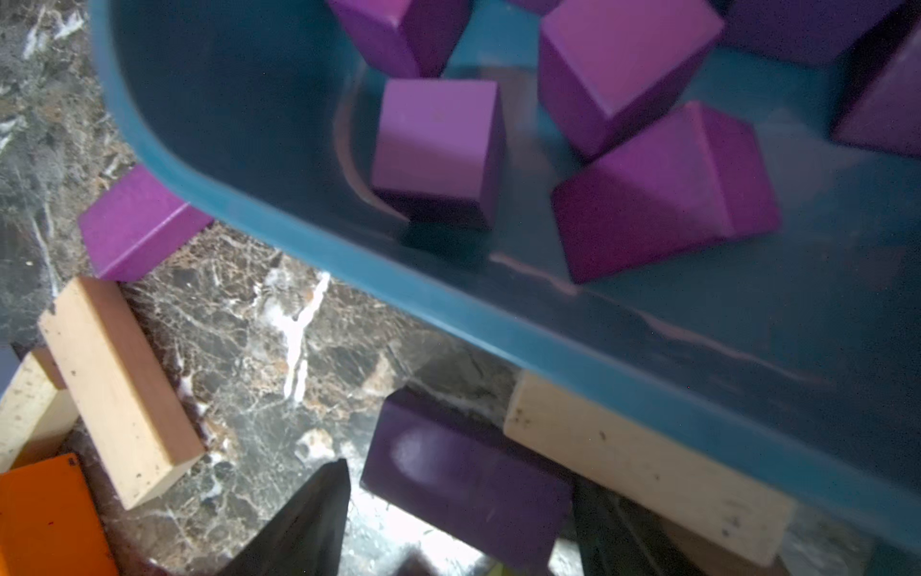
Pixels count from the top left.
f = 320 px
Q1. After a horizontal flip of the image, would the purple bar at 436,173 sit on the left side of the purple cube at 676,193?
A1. no

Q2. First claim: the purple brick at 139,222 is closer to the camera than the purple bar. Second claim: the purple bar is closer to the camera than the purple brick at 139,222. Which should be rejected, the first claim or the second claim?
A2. the first claim

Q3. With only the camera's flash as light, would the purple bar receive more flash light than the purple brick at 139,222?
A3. yes

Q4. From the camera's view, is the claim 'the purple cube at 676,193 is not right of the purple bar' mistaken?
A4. yes

